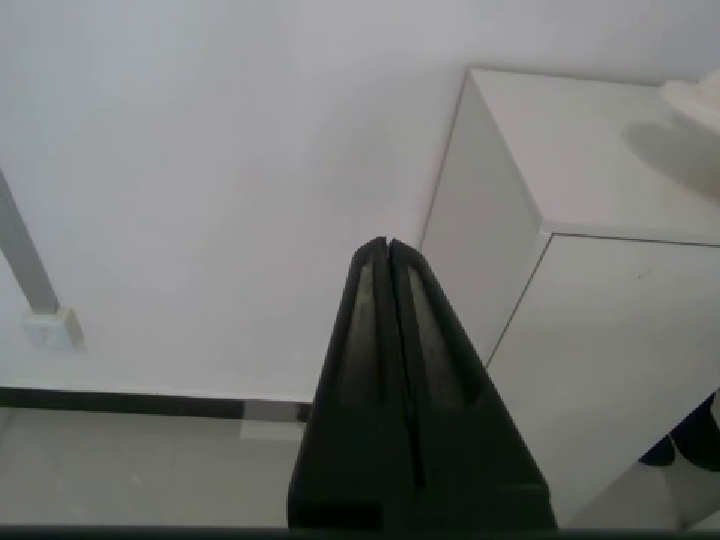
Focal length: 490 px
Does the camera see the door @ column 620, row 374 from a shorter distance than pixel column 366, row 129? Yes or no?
Yes
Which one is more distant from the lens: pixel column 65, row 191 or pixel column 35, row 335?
Pixel column 35, row 335
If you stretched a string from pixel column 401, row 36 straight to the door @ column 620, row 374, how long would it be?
15.2 inches
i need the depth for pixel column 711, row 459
26.4 inches
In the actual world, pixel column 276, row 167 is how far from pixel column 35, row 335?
20.2 inches
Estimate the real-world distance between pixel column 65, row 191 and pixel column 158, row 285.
7.3 inches
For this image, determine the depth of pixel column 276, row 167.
23.7 inches
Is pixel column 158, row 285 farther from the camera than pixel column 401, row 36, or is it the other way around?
Pixel column 158, row 285
